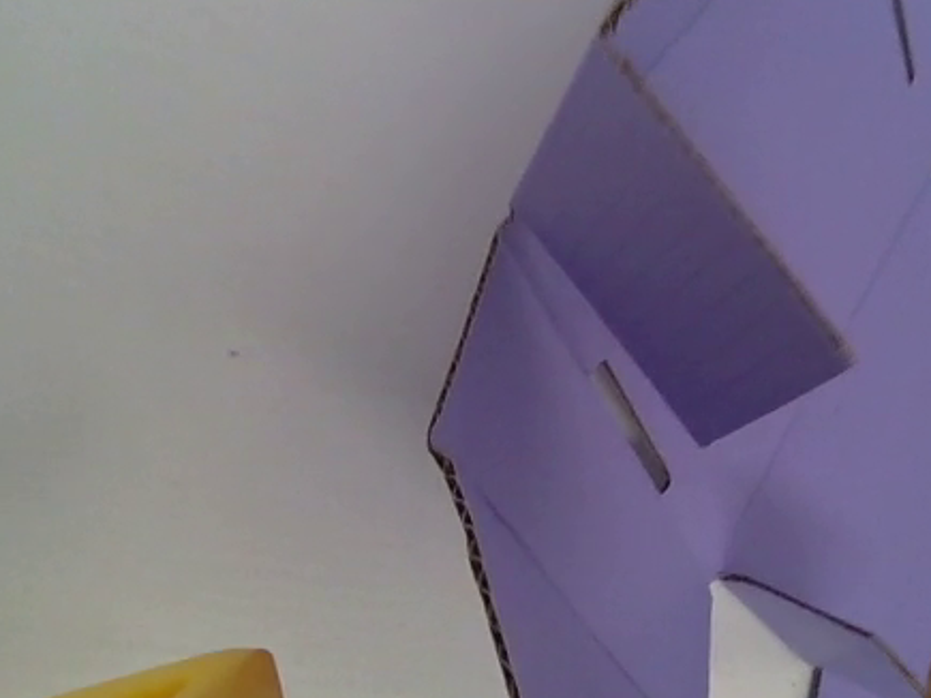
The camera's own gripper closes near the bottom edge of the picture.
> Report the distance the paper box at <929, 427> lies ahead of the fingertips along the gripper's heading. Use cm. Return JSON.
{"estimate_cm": 14.5}
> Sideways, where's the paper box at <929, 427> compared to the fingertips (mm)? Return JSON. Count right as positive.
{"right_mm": 94}
